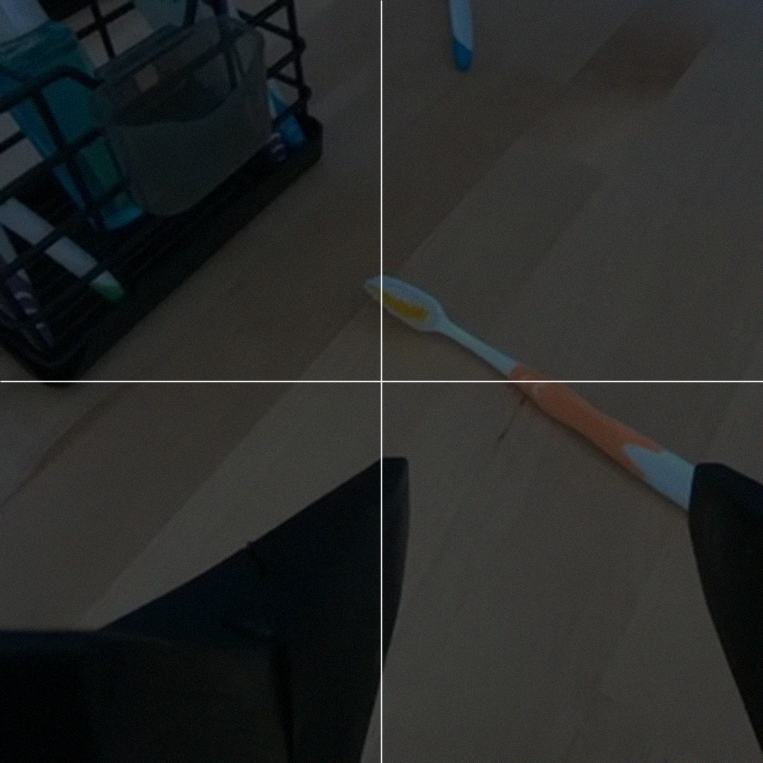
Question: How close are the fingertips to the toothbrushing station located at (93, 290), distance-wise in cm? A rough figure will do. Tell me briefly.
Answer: That's about 22 centimetres.

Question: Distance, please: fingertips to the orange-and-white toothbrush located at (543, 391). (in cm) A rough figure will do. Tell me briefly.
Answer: It's 16 centimetres.

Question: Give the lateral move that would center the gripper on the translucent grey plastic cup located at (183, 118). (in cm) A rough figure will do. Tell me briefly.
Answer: 10 centimetres left, roughly.

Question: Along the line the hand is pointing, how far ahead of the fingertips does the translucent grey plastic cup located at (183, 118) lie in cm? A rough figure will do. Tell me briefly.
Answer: 14 centimetres or so.

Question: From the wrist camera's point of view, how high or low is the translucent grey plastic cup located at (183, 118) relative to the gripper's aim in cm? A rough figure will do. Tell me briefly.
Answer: 5 centimetres up in the wrist view.

